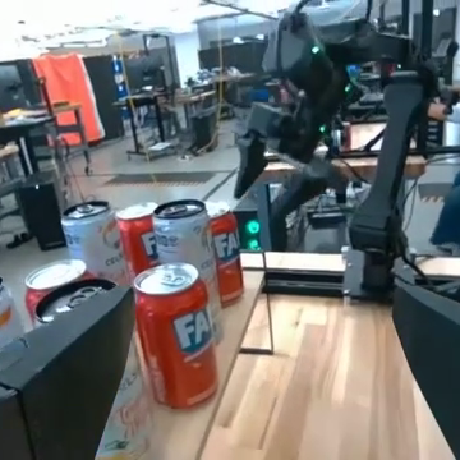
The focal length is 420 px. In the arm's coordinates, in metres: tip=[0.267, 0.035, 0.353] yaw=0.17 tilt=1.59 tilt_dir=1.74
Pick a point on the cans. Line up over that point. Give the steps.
Cans: pixel (178, 334)
Where the gripper would land: below the picture
Error right in the picture ≈ -0.068 m
Error up in the picture ≈ 0.194 m
Picture right, in the arm's axes = (cos(yaw), sin(yaw)) = (cos(0.17), sin(0.17)) = (0.986, 0.169)
Picture up, in the arm's axes = (-sin(yaw), cos(yaw)) = (-0.169, 0.986)
Move = error right · picture right + error up · picture up = -0.068 · (0.986, 0.169) + 0.194 · (-0.169, 0.986) = (-0.100, 0.180) m
Goal = tip + move = (0.267, 0.035) + (-0.100, 0.180) = (0.167, 0.215) m
Distance to move = √((-0.100)² + 0.180²) = 0.206 m
Lined up before moving (within 0.02 m)? 0.206 ≥ 0.02, so no
